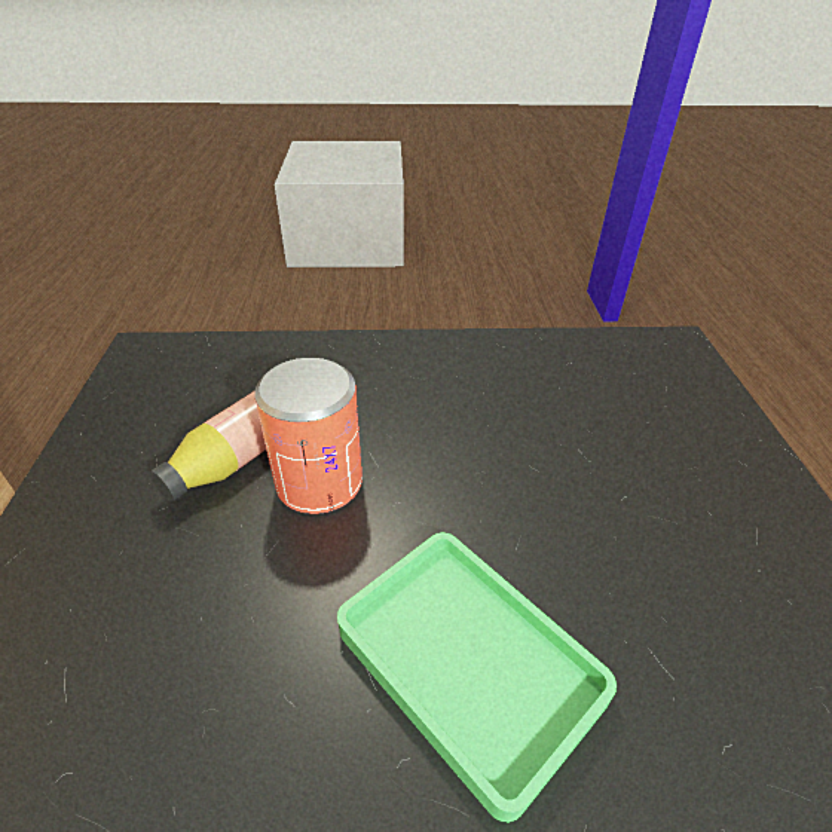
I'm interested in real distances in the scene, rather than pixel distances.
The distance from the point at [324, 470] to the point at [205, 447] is 106 mm.
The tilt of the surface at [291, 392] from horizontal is 0°.
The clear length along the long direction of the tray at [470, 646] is 147 mm.
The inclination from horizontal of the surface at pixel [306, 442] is 90°.
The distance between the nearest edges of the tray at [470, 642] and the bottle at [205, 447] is 161 mm.
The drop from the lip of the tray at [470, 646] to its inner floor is 14 mm.
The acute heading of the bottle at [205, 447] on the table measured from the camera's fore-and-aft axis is 37°.
